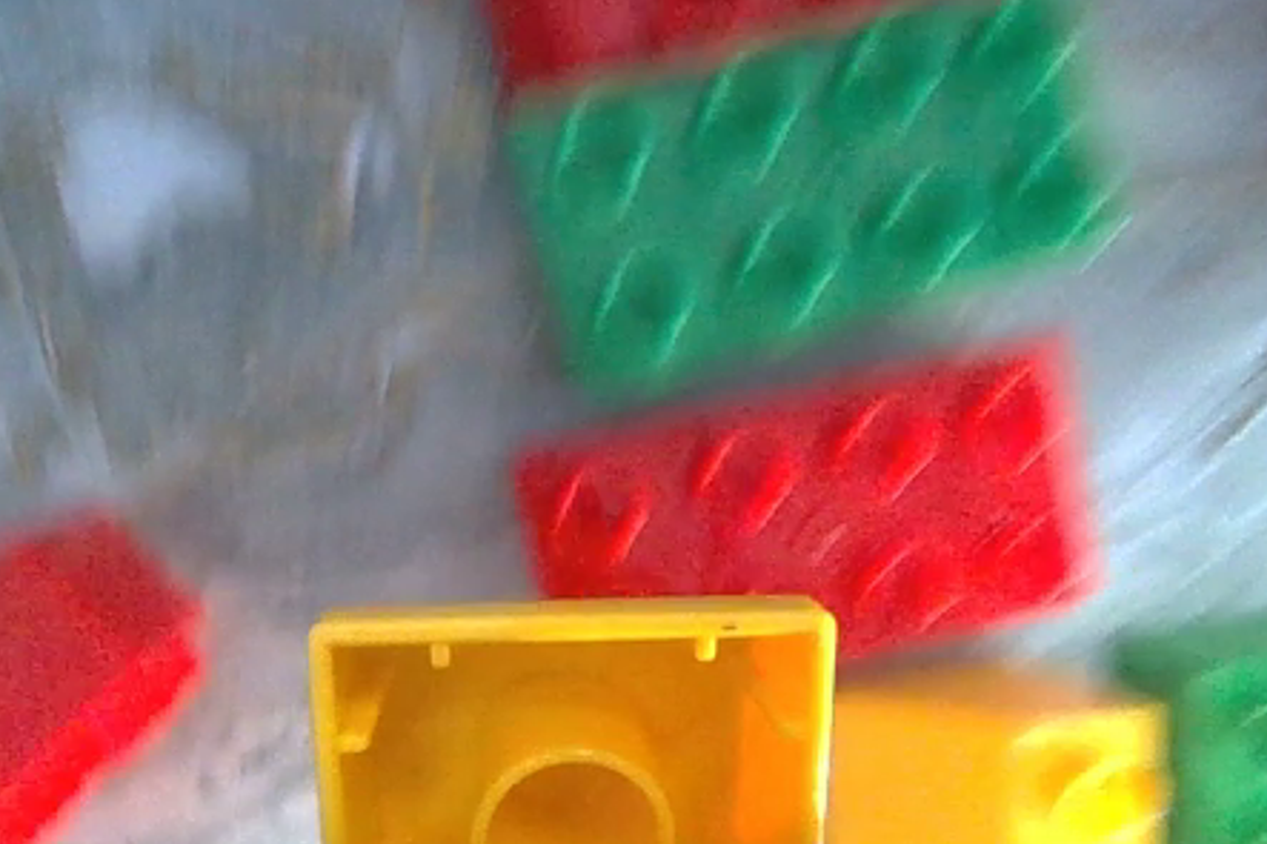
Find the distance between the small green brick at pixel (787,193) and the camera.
0.119 metres.

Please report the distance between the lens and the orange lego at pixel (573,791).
0.081 metres.

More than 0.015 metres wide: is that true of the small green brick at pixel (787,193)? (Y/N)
Y.

